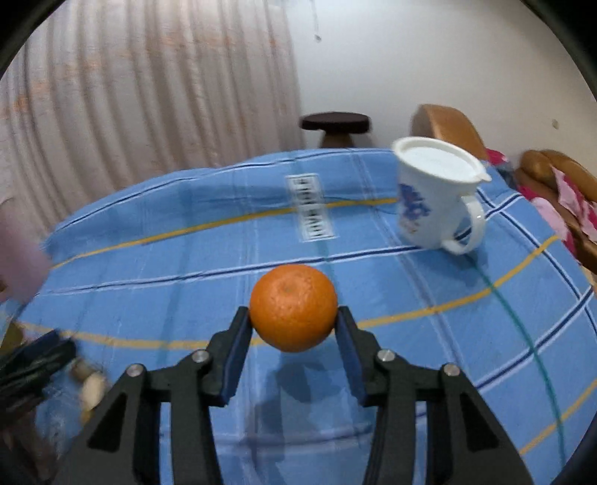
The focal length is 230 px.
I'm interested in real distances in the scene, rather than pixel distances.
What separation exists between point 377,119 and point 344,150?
217.9 cm

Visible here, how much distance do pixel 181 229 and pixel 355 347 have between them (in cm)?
28.1

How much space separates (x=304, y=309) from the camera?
10.1 centimetres

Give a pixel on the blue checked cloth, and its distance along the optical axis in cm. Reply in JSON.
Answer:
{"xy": [187, 291], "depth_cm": 21.6}

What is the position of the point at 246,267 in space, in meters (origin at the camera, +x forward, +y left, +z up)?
(0.232, 0.046, -0.012)

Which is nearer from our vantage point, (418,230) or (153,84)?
(418,230)

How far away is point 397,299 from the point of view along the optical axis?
7.15 inches

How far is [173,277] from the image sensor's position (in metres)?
0.233

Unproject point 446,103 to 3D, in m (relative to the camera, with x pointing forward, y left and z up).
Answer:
(1.416, -1.470, 1.437)

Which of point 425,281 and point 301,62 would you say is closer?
point 425,281

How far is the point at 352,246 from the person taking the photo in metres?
0.238

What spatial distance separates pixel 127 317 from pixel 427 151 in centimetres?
36.7

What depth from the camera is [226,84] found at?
124.3 cm

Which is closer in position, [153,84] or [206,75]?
[153,84]

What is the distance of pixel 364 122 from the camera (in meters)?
1.588

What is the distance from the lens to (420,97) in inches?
60.04

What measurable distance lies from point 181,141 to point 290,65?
4.936 ft

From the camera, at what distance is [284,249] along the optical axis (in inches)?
9.69
